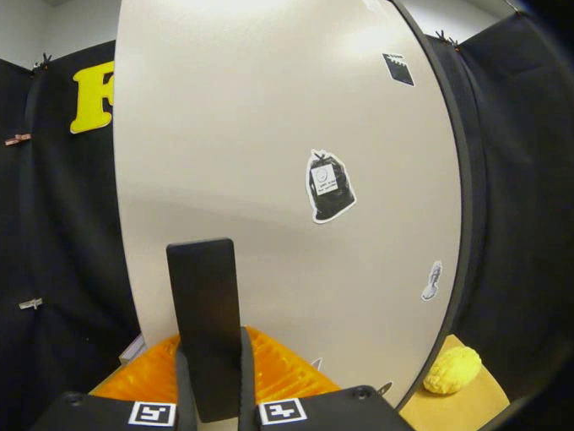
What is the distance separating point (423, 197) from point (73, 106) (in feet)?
2.514

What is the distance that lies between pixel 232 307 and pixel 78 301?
25.85 inches

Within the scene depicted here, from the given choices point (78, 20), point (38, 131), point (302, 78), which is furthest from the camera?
point (78, 20)

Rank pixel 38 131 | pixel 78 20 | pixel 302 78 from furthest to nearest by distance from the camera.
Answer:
pixel 78 20 > pixel 38 131 > pixel 302 78

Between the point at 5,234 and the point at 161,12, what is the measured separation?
69.7 centimetres

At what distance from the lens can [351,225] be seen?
0.188 meters

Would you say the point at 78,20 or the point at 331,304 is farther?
the point at 78,20

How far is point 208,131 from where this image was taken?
153 mm

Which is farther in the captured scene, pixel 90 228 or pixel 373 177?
pixel 90 228

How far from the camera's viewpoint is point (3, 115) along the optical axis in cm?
36.6

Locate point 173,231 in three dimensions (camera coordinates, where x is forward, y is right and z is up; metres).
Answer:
(0.145, -0.065, -0.011)

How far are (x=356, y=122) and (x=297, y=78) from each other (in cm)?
5.6

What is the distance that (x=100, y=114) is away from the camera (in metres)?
0.503

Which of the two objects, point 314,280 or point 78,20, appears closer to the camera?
point 314,280

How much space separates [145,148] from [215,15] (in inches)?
5.40

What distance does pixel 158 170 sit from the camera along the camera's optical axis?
5.60 inches

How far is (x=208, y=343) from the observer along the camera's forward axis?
0.117m

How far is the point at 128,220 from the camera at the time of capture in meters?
0.136

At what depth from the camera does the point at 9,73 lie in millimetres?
341

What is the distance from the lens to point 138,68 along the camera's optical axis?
0.441 feet

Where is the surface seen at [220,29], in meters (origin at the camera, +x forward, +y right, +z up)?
(0.153, -0.037, 0.157)

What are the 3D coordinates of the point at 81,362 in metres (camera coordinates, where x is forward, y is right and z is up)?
(0.500, -0.544, -0.505)

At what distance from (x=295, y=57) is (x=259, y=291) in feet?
0.618
